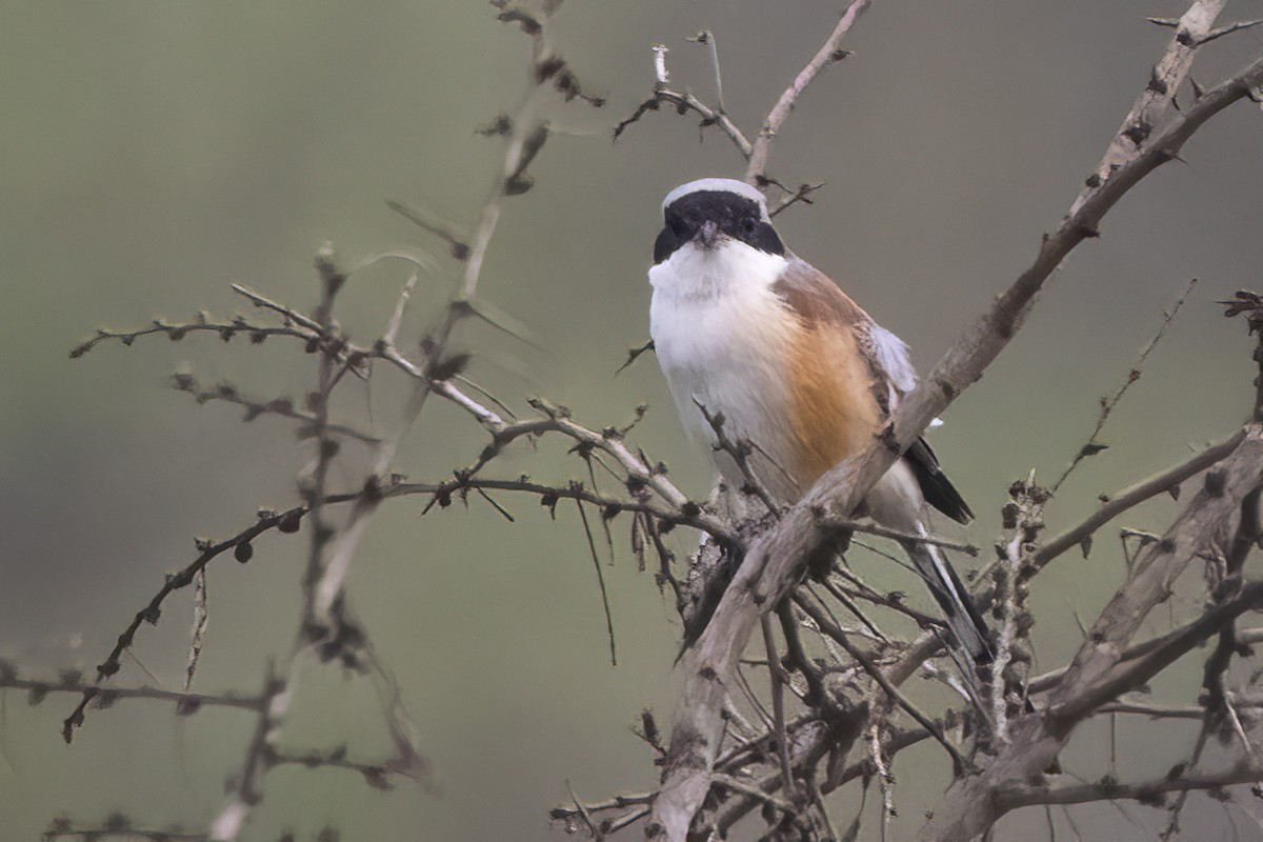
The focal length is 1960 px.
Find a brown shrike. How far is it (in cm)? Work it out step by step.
Pixel: (789, 372)
Opposite edges: (664, 201), (986, 659)
Size in the image = √((986 - 664)² + (659 - 201)²) = 560 px
Physical size ≈ 15.5 cm
Distance = focal length · physical size / size in the image = 1960 · 15.5 / 560 = 54.2 cm
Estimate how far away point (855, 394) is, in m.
0.536
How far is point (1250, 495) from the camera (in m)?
0.373
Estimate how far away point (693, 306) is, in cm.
54.3
